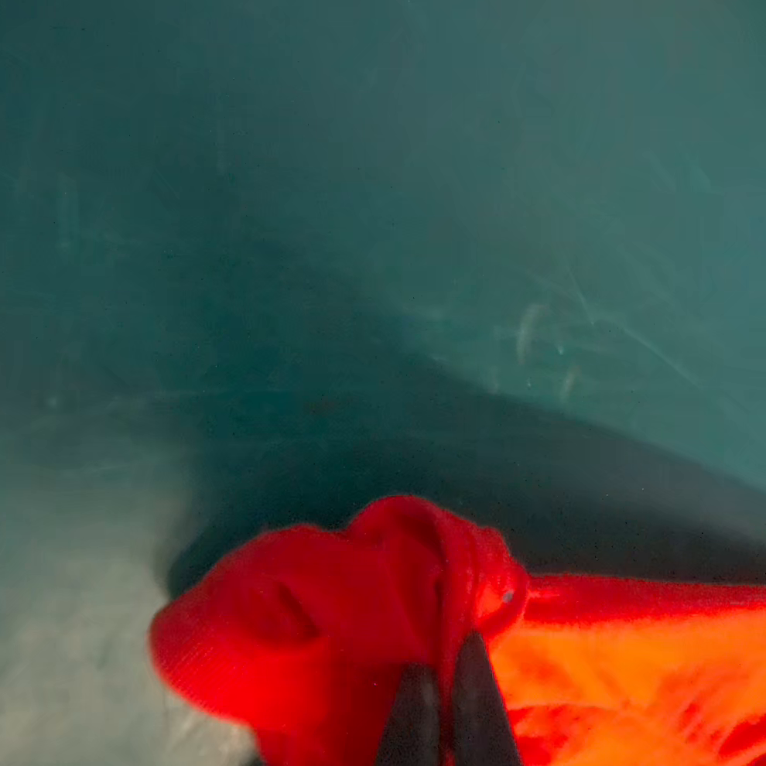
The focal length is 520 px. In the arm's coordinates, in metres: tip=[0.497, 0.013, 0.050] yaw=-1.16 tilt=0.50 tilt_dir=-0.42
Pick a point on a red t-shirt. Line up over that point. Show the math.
Red t-shirt: pixel (754, 666)
Where the gripper would land: (441, 624)
Error right in the image ≈ 0.127 m
Error up in the image ≈ -0.069 m
Image right, in the arm's axes = (cos(yaw), sin(yaw)) = (cos(-1.16), sin(-1.16)) = (0.399, -0.917)
Image up, in the arm's axes = (-sin(yaw), cos(yaw)) = (0.917, 0.399)
Move = error right * image right + error up * image up = 0.127 * (0.399, -0.917) + (-0.069) * (0.917, 0.399) = (-0.013, -0.144) m
Target = tip + move = (0.497, 0.013) + (-0.013, -0.144) = (0.484, -0.131) m
Distance to move = sqrt((-0.013)^2 + (-0.144)^2) = 0.145 m
Already lined up (within 0.02 m)? 0.145 >= 0.02, so no
